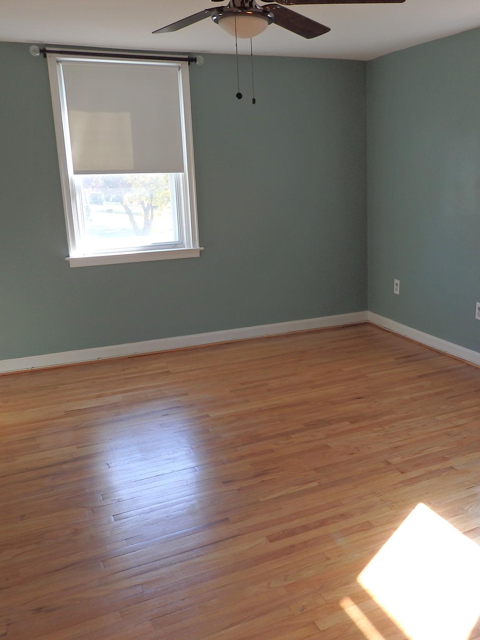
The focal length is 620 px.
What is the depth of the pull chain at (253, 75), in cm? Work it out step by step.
Opposite edges: (250, 38), (254, 104)
Real size: about 28.9 cm
Size in the image = sqrt((254 - 250)^2 + (104 - 38)^2) = 66 px
Distance = focal length * real size / size in the image = 620 * 28.9 / 66 = 271.5 cm
